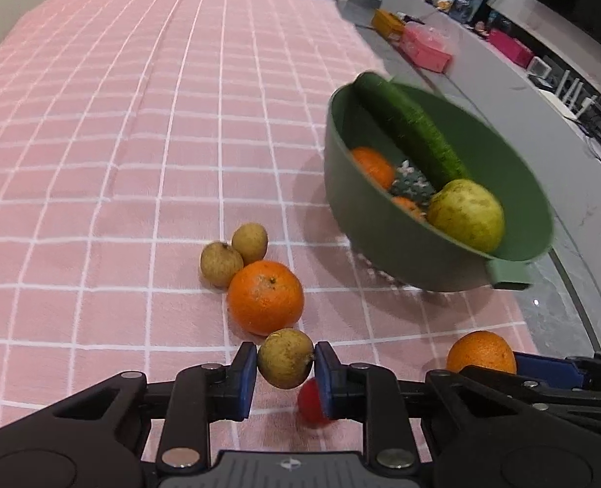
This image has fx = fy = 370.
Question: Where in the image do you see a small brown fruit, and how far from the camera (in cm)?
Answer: 286,364, 13.0 centimetres

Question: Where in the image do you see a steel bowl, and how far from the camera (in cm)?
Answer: not in this picture

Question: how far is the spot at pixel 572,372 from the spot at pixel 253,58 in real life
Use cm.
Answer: 47.9

